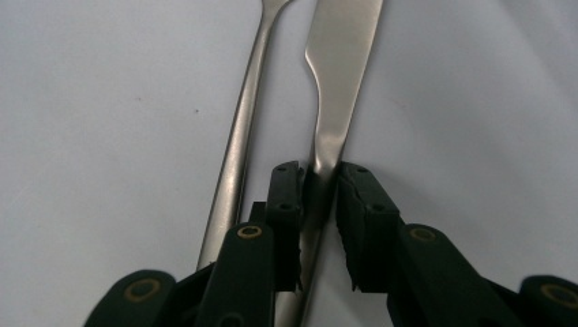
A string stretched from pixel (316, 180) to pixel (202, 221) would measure 4.9 centimetres.
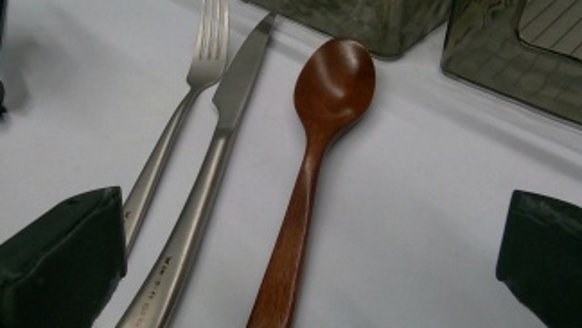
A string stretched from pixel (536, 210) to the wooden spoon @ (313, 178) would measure 10.3 centimetres.
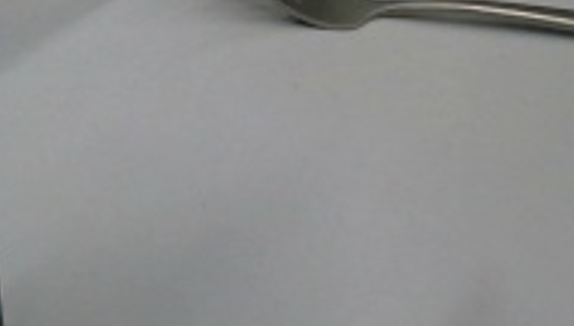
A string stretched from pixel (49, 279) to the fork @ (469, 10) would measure 16.4 centimetres.
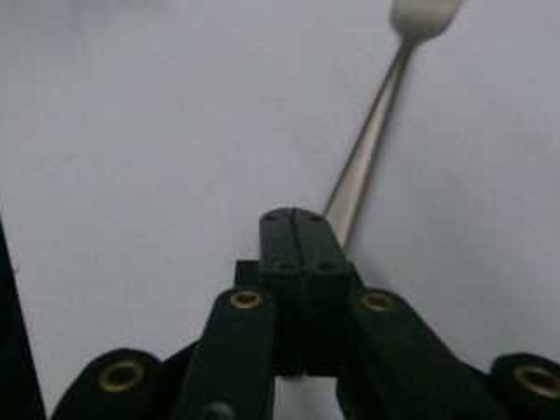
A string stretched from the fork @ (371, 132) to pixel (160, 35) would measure 10.6 centimetres.
